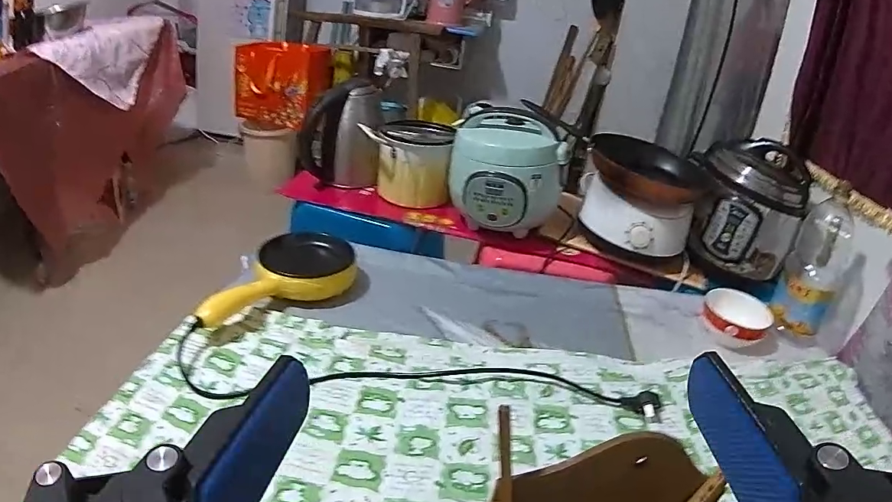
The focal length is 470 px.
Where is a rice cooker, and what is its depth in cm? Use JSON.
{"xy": [507, 159], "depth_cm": 81.1}
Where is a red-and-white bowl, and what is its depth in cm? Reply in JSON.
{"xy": [733, 314], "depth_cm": 66.1}
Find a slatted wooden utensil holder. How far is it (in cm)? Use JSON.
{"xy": [639, 477], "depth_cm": 22.3}
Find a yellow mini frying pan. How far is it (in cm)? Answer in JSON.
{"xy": [299, 266], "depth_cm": 61.0}
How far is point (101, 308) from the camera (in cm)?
100.9
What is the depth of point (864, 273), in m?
0.70
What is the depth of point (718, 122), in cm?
208.2
